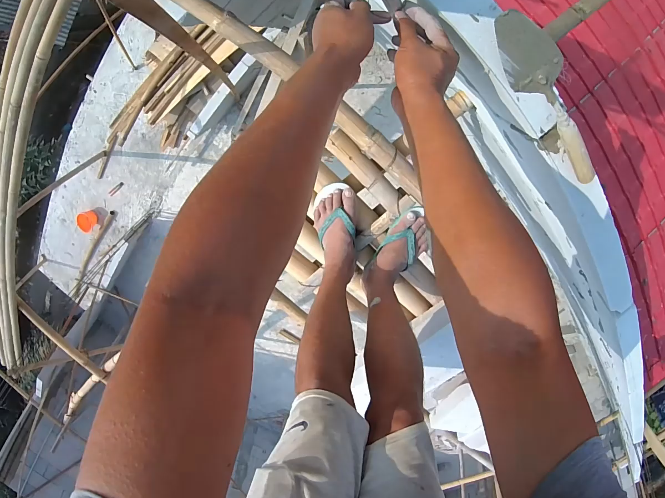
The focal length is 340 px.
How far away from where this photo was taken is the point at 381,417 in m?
0.517

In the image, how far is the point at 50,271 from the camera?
308.5 cm

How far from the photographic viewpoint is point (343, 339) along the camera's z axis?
64.9 centimetres

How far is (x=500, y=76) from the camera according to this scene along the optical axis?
366 millimetres

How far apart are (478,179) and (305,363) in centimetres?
44.3

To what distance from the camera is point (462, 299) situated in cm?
27.0

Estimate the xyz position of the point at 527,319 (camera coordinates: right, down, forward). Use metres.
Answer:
(0.152, 0.055, 0.230)

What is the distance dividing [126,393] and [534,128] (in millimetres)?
529

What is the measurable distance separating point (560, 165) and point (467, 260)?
31.8cm

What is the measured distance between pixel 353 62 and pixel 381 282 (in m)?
0.597

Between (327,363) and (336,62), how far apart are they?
1.521 ft

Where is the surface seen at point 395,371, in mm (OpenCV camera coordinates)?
(117, 224, 589)

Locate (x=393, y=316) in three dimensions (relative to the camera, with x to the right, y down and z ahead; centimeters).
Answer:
(13.4, 14.9, 73.3)

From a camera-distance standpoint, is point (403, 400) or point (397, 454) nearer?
point (397, 454)

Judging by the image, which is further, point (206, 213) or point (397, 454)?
point (397, 454)

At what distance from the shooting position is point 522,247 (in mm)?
256

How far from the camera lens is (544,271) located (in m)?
0.248

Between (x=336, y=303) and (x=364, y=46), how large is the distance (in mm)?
523

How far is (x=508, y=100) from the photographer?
1.305ft

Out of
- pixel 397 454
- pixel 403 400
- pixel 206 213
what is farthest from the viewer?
pixel 403 400

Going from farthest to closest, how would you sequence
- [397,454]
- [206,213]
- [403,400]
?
1. [403,400]
2. [397,454]
3. [206,213]

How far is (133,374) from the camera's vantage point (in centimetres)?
14.5
